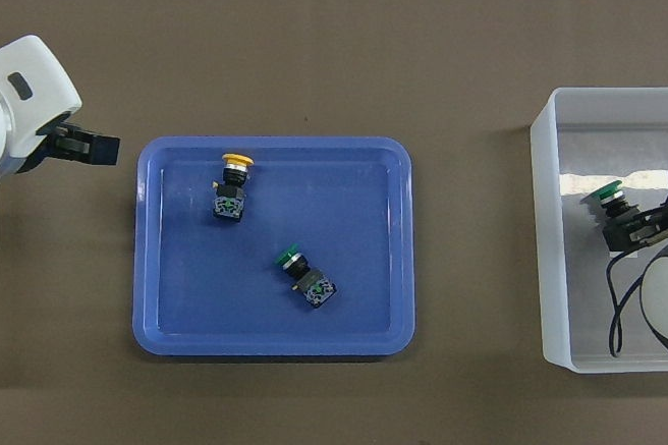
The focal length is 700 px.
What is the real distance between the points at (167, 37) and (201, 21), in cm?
4.9
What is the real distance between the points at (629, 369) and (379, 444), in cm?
32.1
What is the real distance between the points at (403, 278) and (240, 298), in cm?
20.1
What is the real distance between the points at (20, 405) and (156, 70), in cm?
45.4
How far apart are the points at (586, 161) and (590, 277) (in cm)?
14.9
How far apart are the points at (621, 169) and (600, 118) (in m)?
0.071
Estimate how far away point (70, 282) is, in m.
0.869
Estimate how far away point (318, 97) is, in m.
0.906
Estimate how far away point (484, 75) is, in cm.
92.0
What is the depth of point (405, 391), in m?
0.857
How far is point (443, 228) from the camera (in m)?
0.886
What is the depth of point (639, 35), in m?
0.925
